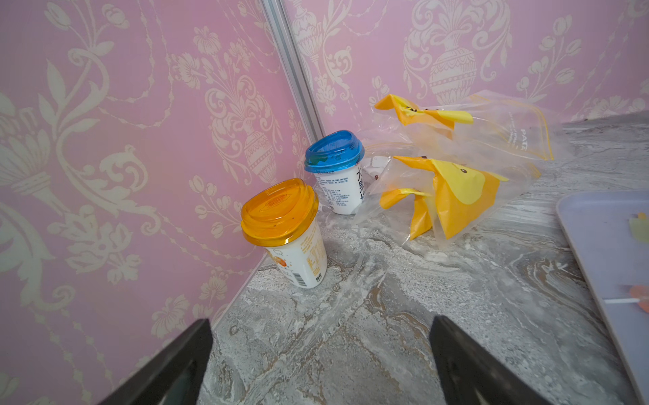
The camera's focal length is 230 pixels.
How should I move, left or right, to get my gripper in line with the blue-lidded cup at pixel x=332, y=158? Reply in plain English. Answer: It's right for the blue-lidded cup at pixel x=332, y=158.
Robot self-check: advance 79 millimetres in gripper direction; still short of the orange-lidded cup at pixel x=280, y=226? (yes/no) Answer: Yes
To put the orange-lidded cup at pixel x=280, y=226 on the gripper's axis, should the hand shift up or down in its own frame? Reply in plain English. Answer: It's down in the gripper's frame.
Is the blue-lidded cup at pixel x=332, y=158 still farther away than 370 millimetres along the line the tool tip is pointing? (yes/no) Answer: No
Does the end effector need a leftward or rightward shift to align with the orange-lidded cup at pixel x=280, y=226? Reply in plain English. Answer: Left!
